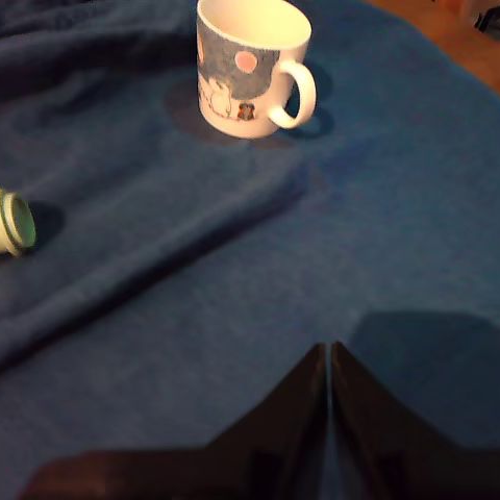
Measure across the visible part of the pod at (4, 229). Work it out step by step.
Real size ≈ 3.4 cm
Opposite edges: (4, 190), (4, 253)
Size in pixels = 253 - 190 = 63 px
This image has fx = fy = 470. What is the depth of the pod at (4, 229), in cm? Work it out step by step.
Distance from the camera = focal length · real size / size in pixels = 470 · 3.4 / 63 = 25.4 cm
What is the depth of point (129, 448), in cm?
21.6
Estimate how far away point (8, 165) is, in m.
0.297
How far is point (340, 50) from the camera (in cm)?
47.5
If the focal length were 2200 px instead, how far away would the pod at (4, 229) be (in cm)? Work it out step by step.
Distance from the camera = focal length · real size / size in pixels = 2200 · 3.4 / 63 = 118.7 cm
